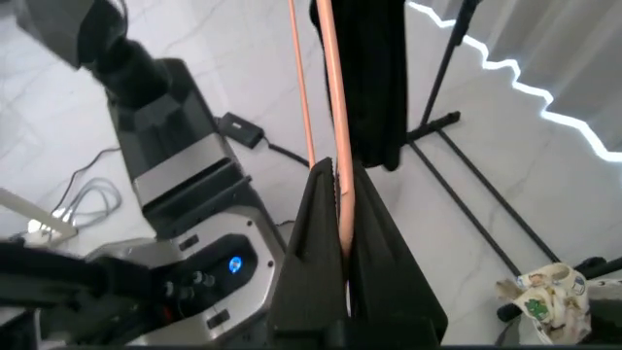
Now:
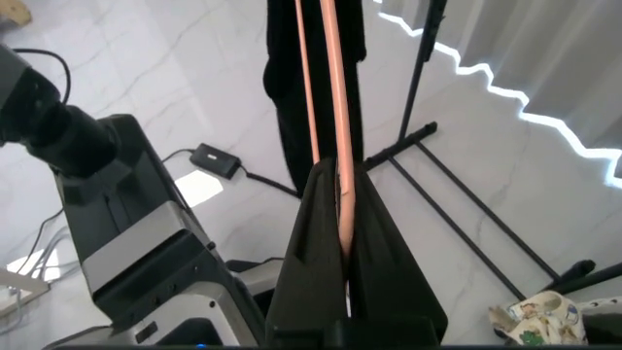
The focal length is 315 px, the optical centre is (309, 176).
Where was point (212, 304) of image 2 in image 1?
[249, 223]
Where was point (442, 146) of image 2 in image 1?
[464, 135]
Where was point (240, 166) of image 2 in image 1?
[263, 137]
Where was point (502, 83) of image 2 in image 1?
[528, 80]
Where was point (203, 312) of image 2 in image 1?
[241, 229]
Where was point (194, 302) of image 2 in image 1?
[233, 221]
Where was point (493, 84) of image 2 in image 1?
[518, 80]
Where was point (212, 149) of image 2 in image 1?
[237, 118]
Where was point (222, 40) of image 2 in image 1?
[254, 16]
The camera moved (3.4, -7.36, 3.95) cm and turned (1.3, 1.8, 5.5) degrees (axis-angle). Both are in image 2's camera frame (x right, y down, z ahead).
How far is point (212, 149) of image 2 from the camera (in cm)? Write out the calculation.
Match in image 1: (237, 118)
Lens distortion: small
Corrected for the turn = (237, 118) rotated by (-1.3, -1.8, -5.5) degrees = (222, 133)
Parallax in y = 133 - 149 = -16 px
Pixels from centre = 133 - 176 = -43 px
Depth = (focal length * move down - pixels from centre * move ahead) / parallax = (315 * (-7.36) - (-43) * 3.95) / (-16) = (-2318.4 - (-169.85)) / (-16) = -2148.55 / (-16) = 134.3 cm
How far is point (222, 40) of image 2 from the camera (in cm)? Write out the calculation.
Match in image 1: (254, 16)
Lens distortion: small
Corrected for the turn = (254, 16) rotated by (-1.3, -1.8, -5.5) degrees = (230, 30)
Parallax in y = 30 - 40 = -10 px
Pixels from centre = 30 - 176 = -146 px
Depth = (focal length * move down - pixels from centre * move ahead) / parallax = (315 * (-7.36) - (-146) * 3.95) / (-10) = (-2318.4 - (-576.7)) / (-10) = -1741.7 / (-10) = 174.2 cm
